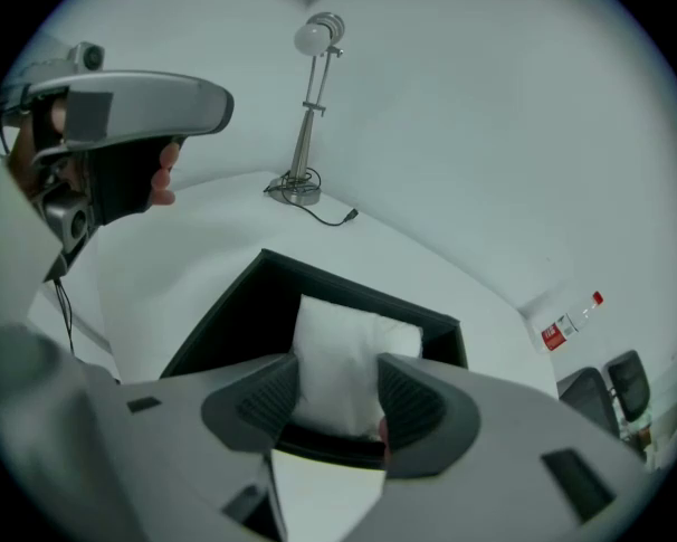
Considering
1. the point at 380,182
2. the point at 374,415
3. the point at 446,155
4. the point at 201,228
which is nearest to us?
the point at 374,415

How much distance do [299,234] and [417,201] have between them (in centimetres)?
32.7

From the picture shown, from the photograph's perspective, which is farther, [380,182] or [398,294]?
[380,182]

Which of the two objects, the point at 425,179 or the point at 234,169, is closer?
the point at 425,179

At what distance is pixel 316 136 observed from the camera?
475mm

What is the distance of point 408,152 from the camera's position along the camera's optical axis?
0.369 m

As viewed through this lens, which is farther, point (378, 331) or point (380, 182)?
point (380, 182)

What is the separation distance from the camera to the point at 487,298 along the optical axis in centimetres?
36.6

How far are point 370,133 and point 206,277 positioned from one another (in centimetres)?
52.0

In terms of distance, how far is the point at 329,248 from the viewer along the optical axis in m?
0.331

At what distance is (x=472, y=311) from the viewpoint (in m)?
0.314

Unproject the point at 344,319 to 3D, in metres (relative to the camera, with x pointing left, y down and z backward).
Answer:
(-0.005, 0.036, -0.123)

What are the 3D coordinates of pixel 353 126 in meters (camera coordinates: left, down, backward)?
(-0.047, -0.420, -0.402)

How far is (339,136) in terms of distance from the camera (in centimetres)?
43.9

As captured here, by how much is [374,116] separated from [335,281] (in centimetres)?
49.3

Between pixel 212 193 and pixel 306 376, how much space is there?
1.668 feet

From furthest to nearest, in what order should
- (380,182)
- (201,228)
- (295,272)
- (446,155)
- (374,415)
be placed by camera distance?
1. (380,182)
2. (446,155)
3. (201,228)
4. (295,272)
5. (374,415)

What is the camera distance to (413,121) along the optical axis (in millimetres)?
320

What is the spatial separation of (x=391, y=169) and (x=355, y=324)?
45.4 centimetres

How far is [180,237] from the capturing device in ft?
0.793

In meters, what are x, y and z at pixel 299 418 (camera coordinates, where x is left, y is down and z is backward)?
(0.027, 0.107, -0.098)

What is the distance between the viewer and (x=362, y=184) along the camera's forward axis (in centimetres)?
48.0

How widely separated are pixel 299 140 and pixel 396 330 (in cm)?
45.6
